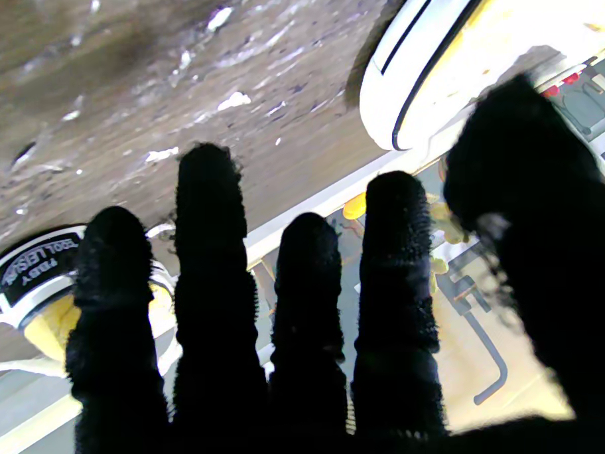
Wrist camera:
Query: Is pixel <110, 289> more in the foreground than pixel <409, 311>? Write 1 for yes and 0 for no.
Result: 1
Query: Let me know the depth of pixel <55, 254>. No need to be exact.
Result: 0.15 m
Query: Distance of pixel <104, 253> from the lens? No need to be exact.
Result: 0.08 m
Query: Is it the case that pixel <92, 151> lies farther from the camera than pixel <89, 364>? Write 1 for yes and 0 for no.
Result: 1
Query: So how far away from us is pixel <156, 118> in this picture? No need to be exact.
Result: 0.13 m
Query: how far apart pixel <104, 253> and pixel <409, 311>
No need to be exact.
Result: 0.08 m
